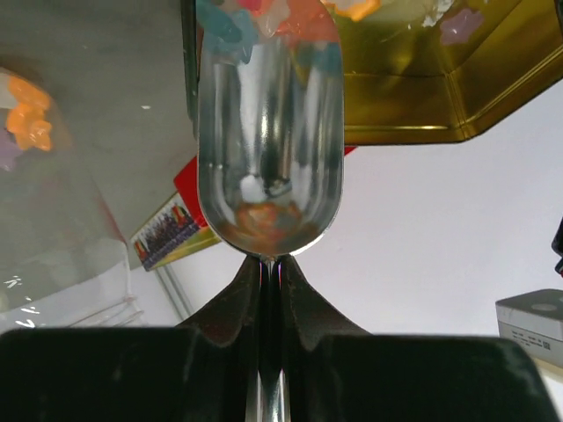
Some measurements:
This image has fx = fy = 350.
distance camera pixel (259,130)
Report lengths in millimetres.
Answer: 123 millimetres
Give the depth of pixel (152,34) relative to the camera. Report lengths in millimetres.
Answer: 177 millimetres
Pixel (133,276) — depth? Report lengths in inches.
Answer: 30.6 inches
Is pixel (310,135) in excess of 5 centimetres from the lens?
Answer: Yes
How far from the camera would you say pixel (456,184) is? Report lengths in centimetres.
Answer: 51.1 centimetres
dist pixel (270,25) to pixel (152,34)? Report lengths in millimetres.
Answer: 95 millimetres
